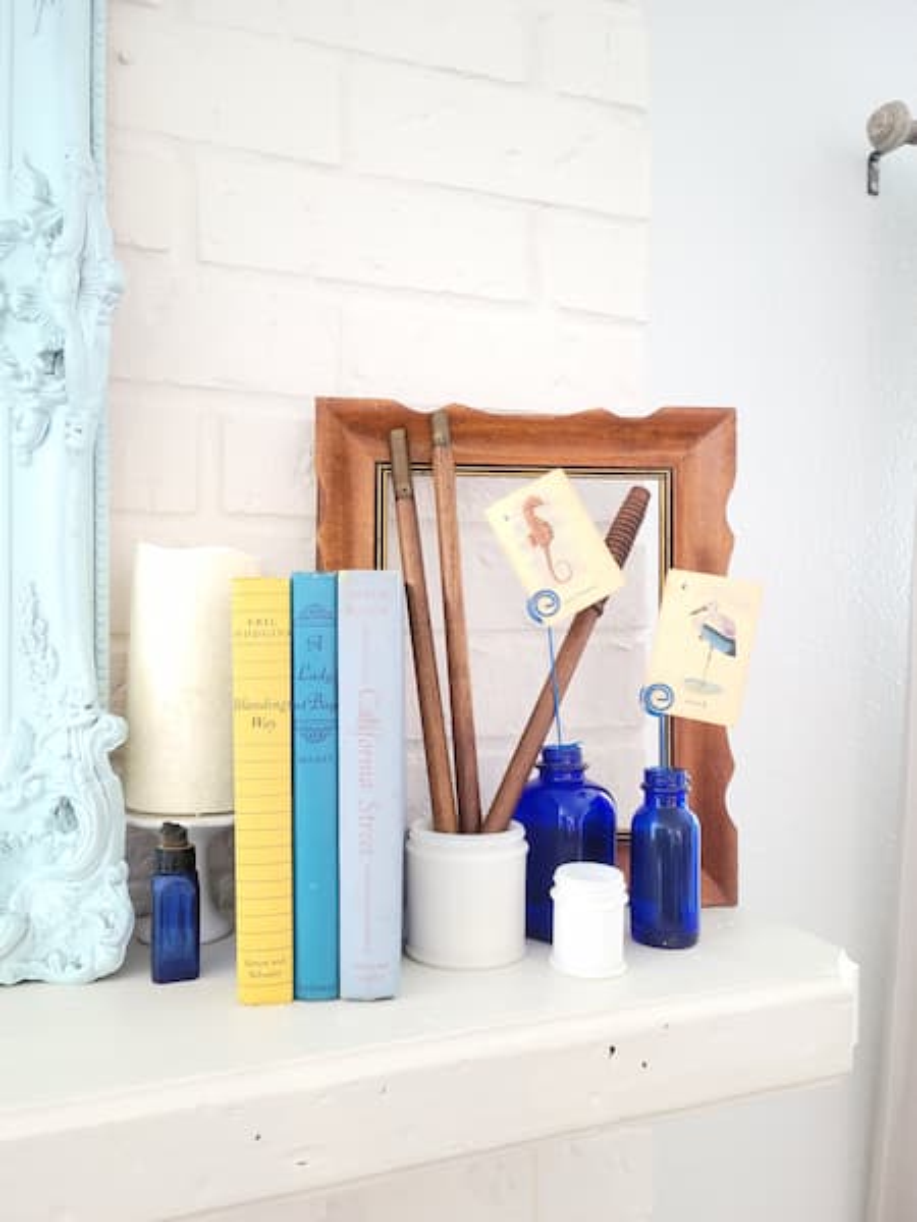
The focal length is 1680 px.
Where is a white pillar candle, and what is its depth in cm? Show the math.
Position in the image: (182, 679)
Edge pixels: (176, 813), (186, 548)
Apparent span = √((186 - 176)² + (813 - 548)²) = 265 px
Physical span ≈ 13.2 cm
Depth = focal length × physical span / apparent span = 1680 × 13.2 / 265 = 83.7 cm
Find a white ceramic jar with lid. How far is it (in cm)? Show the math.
Position in the image: (587, 919)
Edge pixels: (587, 862), (589, 976)
Apparent span = √((589 - 587)² + (976 - 862)²) = 114 px
Physical span ≈ 5.6 cm
Depth = focal length × physical span / apparent span = 1680 × 5.6 / 114 = 82.5 cm
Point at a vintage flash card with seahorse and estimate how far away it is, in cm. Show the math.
Position in the image: (555, 546)
Edge pixels: (524, 485), (585, 605)
Apparent span = √((585 - 524)² + (605 - 485)²) = 135 px
Physical span ≈ 7.0 cm
Depth = focal length × physical span / apparent span = 1680 × 7.0 / 135 = 87.1 cm
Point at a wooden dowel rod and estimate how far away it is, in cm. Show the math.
Position in the image: (455, 626)
Edge pixels: (439, 414), (471, 829)
Apparent span = √((471 - 439)² + (829 - 414)²) = 416 px
Physical span ≈ 21.7 cm
Depth = focal length × physical span / apparent span = 1680 × 21.7 / 416 = 87.6 cm
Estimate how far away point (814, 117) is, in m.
1.143
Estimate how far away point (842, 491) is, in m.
1.173
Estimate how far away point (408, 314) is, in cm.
94.8
